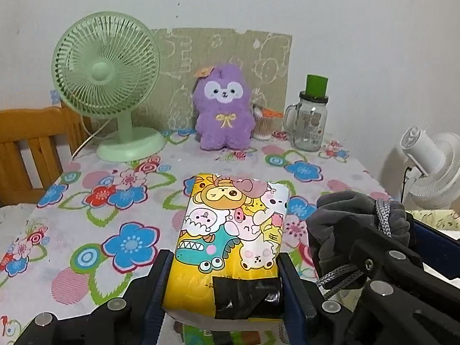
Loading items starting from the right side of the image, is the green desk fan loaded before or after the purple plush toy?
After
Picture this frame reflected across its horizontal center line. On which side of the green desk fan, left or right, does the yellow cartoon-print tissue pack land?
Right
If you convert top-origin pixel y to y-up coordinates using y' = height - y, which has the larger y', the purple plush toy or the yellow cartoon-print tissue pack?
The purple plush toy
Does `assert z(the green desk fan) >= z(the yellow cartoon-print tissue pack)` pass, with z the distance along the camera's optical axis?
Yes
